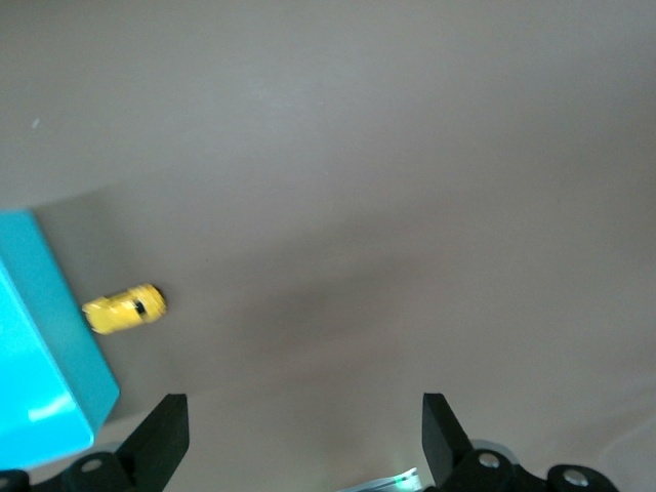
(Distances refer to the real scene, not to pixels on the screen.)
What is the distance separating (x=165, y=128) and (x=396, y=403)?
1.740 feet

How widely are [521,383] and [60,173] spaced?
0.75m

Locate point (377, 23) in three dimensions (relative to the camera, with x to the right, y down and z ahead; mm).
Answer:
(59, -288, 499)

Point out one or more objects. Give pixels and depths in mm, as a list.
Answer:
- car (123, 309): 536 mm

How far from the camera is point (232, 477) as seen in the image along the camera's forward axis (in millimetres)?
650

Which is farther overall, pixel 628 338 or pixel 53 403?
pixel 628 338

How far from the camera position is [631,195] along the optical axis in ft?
1.91

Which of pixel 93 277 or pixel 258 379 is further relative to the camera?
pixel 258 379

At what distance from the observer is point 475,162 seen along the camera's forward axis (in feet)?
1.81

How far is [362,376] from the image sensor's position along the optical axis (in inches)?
24.50

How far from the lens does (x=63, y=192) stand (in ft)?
1.71

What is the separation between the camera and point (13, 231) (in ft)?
1.55

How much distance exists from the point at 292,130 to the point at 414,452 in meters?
0.55

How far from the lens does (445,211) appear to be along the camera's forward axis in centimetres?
56.6

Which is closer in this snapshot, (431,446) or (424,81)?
(431,446)

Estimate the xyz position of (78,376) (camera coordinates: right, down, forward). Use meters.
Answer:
(-0.321, 0.160, 0.500)

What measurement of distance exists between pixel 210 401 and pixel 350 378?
0.719 feet

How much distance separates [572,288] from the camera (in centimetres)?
61.2
